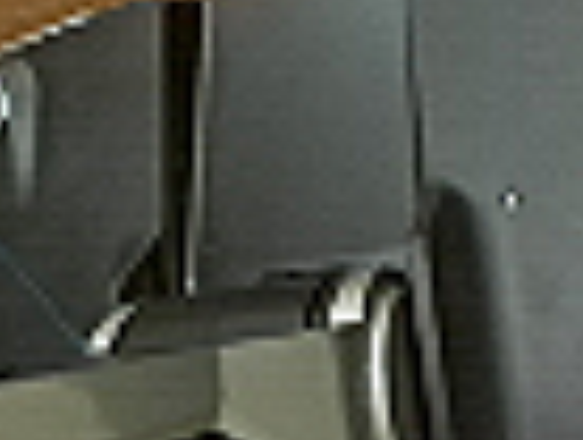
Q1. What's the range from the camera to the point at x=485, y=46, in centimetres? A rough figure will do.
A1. roughly 45 cm

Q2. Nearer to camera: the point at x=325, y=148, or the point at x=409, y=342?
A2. the point at x=409, y=342

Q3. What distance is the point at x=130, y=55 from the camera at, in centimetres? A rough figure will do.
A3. roughly 59 cm

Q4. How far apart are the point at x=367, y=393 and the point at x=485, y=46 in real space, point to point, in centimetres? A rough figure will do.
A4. roughly 22 cm

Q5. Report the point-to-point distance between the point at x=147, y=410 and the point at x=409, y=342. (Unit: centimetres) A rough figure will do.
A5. roughly 17 cm

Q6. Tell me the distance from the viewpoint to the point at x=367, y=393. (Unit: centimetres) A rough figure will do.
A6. roughly 35 cm

